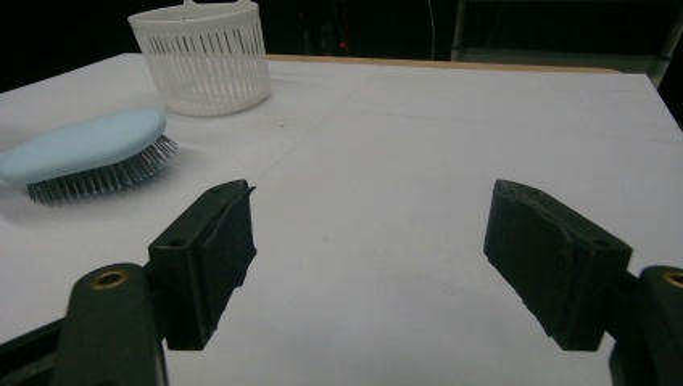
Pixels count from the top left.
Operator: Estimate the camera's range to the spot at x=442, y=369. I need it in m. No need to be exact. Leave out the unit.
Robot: 0.14
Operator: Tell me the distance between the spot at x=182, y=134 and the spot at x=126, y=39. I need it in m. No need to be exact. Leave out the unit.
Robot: 1.17
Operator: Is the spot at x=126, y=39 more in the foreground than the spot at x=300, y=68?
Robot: No
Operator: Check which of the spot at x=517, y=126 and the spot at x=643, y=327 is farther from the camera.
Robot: spot at x=517, y=126
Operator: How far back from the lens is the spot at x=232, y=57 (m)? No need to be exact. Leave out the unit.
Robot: 0.34
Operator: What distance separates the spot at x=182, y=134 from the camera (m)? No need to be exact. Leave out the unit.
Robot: 0.33
